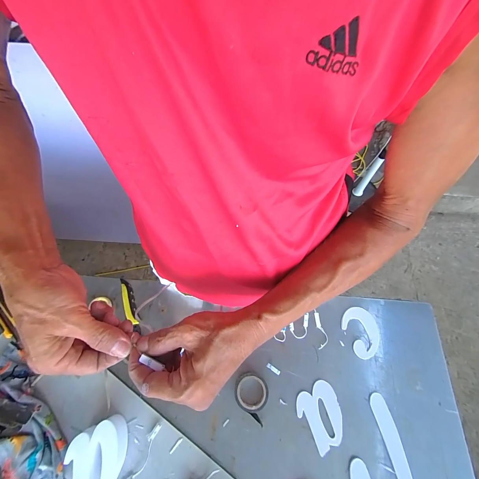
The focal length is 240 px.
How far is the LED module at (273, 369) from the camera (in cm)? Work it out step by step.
Opposite edges: (266, 364), (280, 374)
Real size ≈ 3.0 cm
Size in the image = sqrt((280 - 266)^2 + (374 - 364)^2) = 17 px
Distance = focal length * real size / size in the image = 240 * 3.0 / 17 = 42.4 cm
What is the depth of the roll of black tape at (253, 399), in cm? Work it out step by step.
Opposite edges: (245, 373), (262, 427)
Real size ≈ 9.6 cm
Size in the image = sqrt((262 - 245)^2 + (427 - 373)^2) = 57 px
Distance = focal length * real size / size in the image = 240 * 9.6 / 57 = 40.4 cm
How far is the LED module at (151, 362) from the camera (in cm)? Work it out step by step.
Opposite edges: (139, 356), (164, 370)
Real size ≈ 2.8 cm
Size in the image = sqrt((164 - 139)^2 + (370 - 356)^2) = 29 px
Distance = focal length * real size / size in the image = 240 * 2.8 / 29 = 23.2 cm
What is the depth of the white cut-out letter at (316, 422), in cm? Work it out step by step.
Opposite edges: (303, 390), (336, 447)
Real size ≈ 10.9 cm
Size in the image = sqrt((336 - 303)^2 + (447 - 390)^2) = 66 px
Distance = focal length * real size / size in the image = 240 * 10.9 / 66 = 39.6 cm
